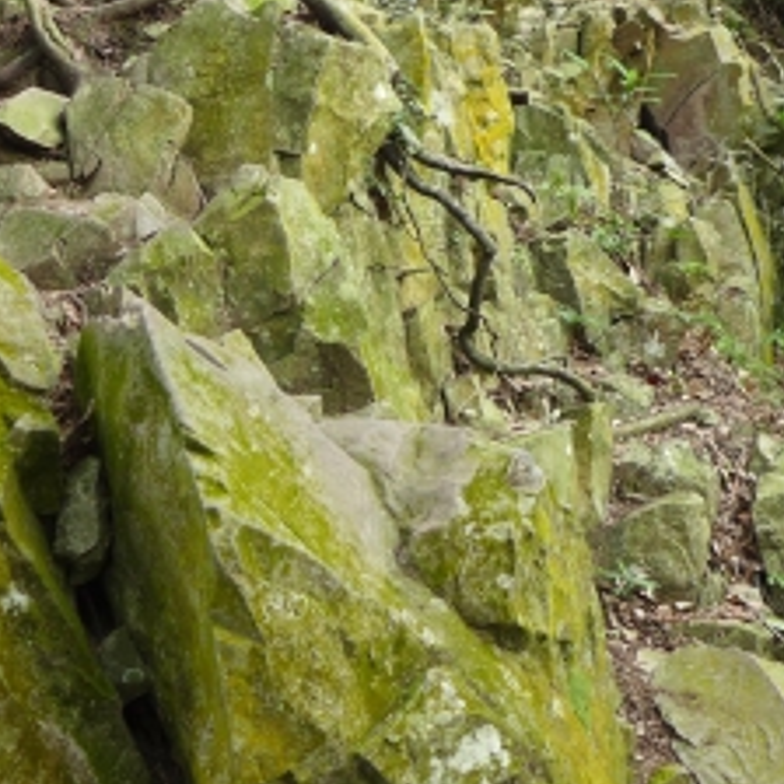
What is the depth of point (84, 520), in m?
2.822
